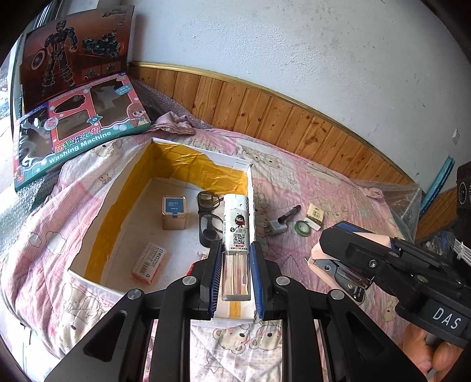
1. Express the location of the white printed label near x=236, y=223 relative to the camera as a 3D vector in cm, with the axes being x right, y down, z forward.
(0.1, 1.8, 13.1)
